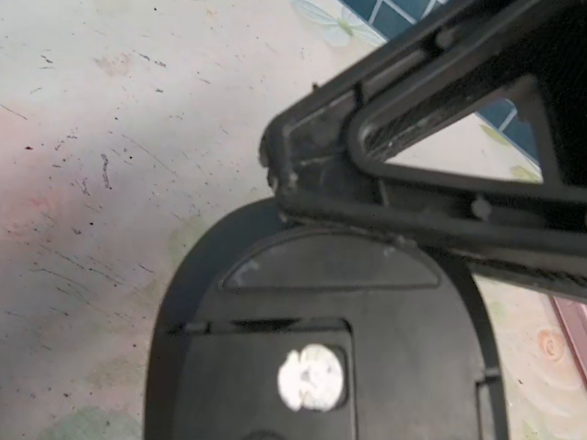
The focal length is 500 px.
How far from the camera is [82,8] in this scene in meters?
0.41

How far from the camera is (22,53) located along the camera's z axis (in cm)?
36.0

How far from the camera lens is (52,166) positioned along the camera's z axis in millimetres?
313

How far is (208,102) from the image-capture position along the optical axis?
395 millimetres

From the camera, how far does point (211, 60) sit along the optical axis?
1.410 ft

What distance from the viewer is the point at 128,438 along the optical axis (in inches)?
9.50

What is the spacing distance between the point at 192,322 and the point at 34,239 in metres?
0.25

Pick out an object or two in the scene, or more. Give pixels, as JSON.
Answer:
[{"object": "black mouse", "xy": [326, 414]}]

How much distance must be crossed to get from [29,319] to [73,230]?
0.05 m

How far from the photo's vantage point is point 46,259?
0.913 feet

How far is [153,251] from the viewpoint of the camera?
303 millimetres

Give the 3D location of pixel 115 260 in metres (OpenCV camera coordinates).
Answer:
(-0.098, 0.021, 0.292)

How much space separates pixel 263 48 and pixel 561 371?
356mm

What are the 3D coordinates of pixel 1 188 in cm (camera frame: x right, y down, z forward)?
(-16.1, -1.7, 29.4)

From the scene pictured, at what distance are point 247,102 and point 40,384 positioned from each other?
0.807 ft
